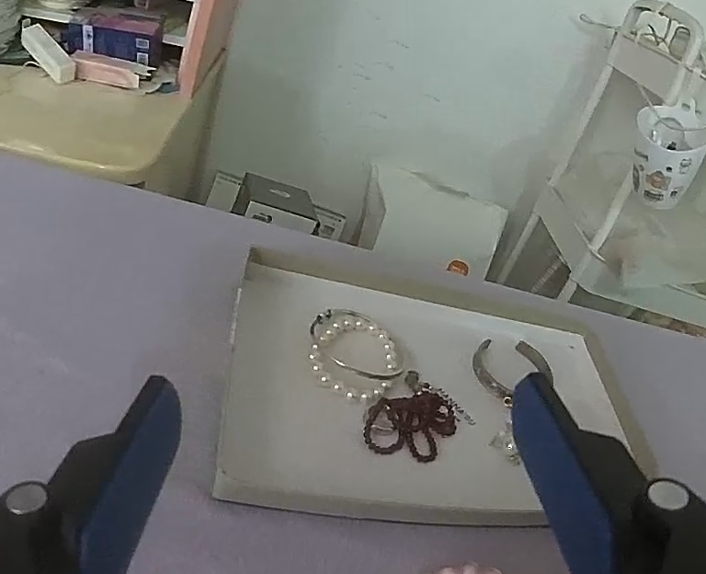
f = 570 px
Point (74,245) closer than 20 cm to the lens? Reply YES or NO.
NO
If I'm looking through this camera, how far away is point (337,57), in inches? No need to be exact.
33
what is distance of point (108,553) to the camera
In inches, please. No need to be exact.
3
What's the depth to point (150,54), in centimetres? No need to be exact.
58
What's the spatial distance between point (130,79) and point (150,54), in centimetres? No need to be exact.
4
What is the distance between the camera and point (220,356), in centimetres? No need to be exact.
34
